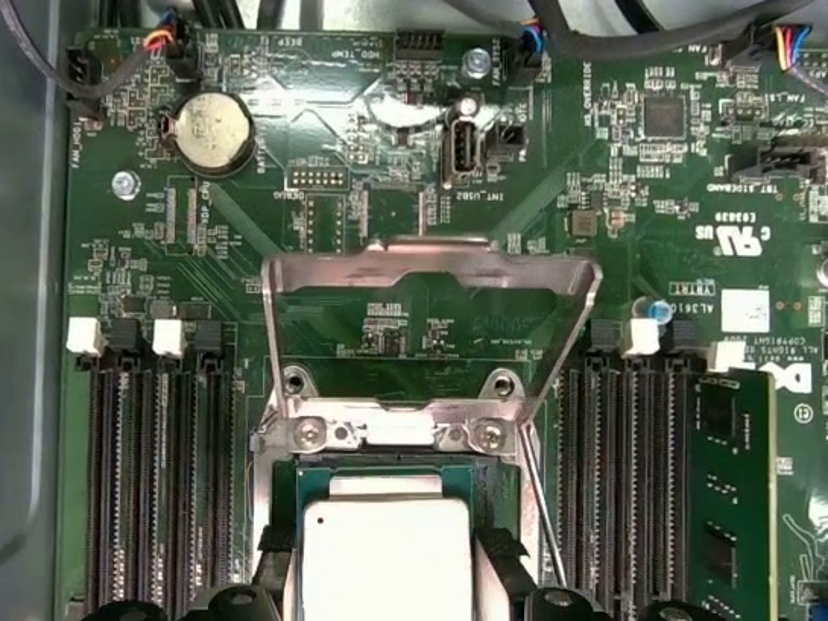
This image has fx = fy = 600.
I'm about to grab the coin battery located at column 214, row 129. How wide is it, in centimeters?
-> 2.2 cm
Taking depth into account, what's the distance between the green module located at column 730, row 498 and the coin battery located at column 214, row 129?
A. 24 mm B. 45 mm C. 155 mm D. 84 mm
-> C
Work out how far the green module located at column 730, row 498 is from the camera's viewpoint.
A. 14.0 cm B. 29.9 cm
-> A
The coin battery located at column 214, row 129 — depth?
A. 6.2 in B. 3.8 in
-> A
